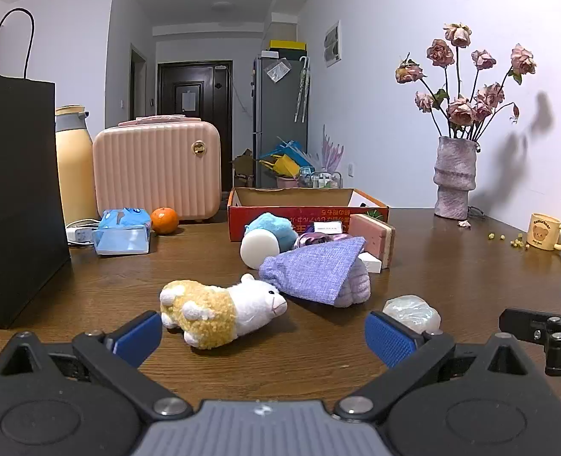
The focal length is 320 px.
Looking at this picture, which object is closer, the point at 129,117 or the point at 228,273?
the point at 228,273

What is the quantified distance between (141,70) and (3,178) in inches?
163.08

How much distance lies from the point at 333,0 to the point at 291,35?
4.680 ft

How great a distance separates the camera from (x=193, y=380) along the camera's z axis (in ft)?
0.83

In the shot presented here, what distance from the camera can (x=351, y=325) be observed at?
0.35m

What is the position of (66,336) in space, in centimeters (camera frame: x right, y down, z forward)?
(-24.0, 12.2, 28.5)

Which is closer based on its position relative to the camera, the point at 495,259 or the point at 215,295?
the point at 215,295

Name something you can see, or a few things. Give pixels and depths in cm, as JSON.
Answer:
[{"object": "bench", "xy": [458, 249], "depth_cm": 60.2}, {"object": "plush sheep", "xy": [219, 307], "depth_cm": 28.7}]

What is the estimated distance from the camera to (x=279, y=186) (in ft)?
10.30

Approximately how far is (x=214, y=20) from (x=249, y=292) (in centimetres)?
474.6

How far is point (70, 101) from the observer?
227.6 cm

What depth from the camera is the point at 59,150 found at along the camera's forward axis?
0.61 metres

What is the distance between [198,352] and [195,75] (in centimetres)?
489.7

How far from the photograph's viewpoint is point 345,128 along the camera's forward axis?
87.88 inches

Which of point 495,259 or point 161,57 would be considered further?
point 161,57

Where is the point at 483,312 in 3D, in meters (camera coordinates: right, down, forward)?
(0.279, 0.113, 0.360)

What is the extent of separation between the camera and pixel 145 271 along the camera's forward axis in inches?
18.33

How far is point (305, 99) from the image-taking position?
3.12 meters
